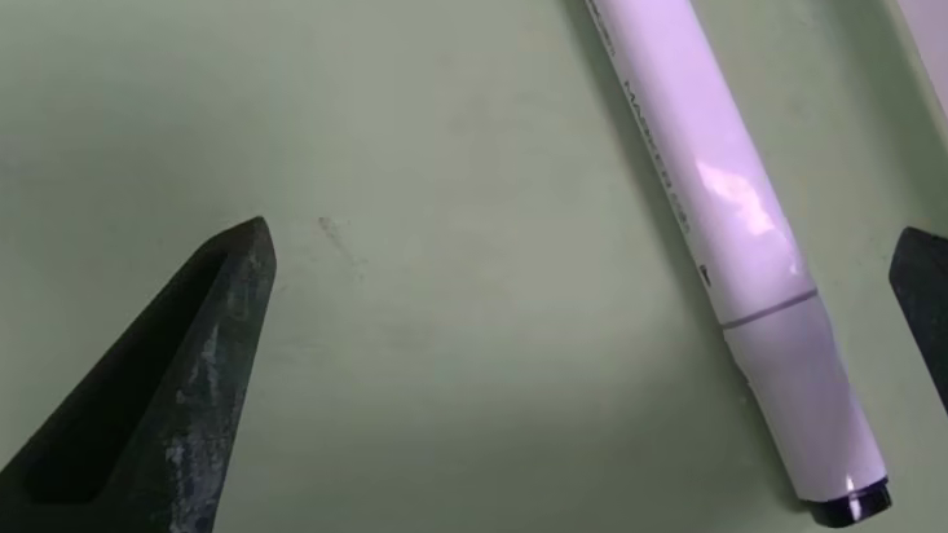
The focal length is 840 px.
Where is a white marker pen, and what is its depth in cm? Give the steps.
Location: (684, 152)
Endpoints: (658, 174), (749, 135)
Span in pixels = √((749 - 658)² + (174 - 135)²) = 99 px
Actual span ≈ 1.7 cm
Depth = focal length × actual span / span in pixels = 840 × 1.7 / 99 = 14.4 cm
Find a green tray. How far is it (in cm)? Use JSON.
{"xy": [79, 64], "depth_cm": 15.0}
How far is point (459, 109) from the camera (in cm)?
15.5
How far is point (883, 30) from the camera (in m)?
0.159
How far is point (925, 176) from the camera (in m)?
0.157
